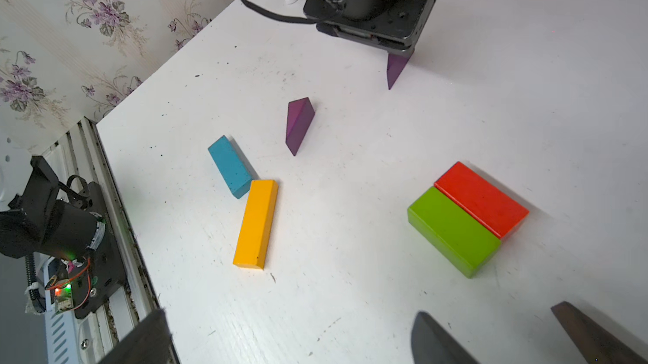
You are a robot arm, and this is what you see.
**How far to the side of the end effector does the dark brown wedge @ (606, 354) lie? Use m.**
0.184m to the right.

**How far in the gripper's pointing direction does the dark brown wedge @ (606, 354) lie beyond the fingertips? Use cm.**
Roughly 4.1cm.

